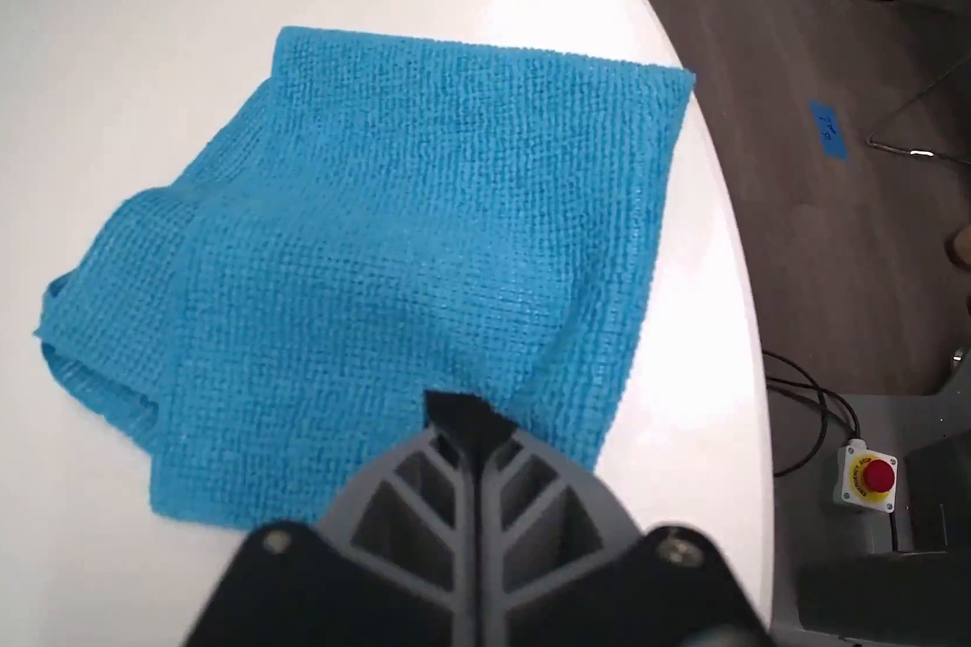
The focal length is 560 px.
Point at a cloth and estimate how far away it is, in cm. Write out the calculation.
Pixel: (414, 218)
Endpoints: (89, 249), (640, 322)
Apparent size = sqrt((640 - 89)^2 + (322 - 249)^2) = 556 px
Physical size: about 12.7 cm
Depth = focal length * physical size / apparent size = 560 * 12.7 / 556 = 12.8 cm
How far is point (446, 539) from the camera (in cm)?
8.0
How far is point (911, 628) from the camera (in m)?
0.417
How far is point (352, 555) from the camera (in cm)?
7.3
